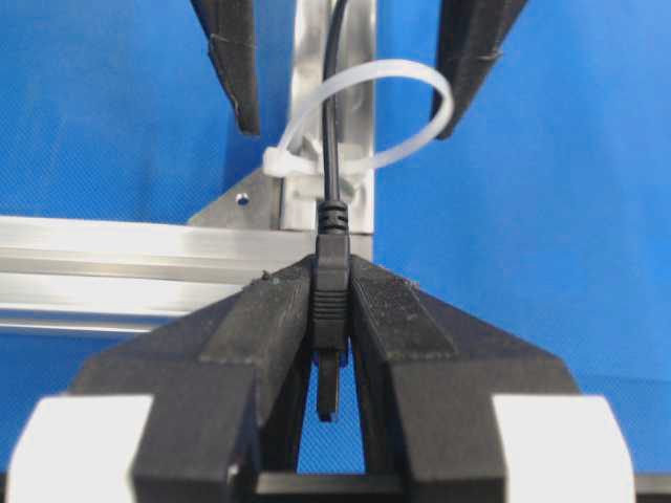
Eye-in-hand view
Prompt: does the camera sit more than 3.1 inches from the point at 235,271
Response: Yes

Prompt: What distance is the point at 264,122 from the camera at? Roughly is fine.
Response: 10 inches

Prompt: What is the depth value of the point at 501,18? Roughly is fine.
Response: 7 inches

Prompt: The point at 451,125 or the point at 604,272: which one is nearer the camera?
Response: The point at 451,125

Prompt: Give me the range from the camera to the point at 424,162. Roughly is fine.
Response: 10 inches

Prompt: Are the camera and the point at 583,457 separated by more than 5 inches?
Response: No

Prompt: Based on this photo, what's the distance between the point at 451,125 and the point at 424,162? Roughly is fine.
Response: 2 inches

